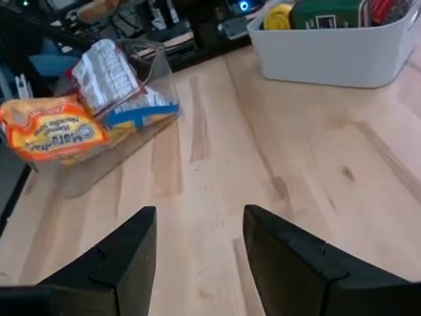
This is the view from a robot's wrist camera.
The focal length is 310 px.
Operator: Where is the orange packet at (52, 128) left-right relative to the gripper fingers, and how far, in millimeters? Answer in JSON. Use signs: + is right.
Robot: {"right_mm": -178}
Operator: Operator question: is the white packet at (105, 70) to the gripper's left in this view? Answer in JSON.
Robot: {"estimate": true}
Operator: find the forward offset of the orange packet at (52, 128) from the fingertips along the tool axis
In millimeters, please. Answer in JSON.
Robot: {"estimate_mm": 312}
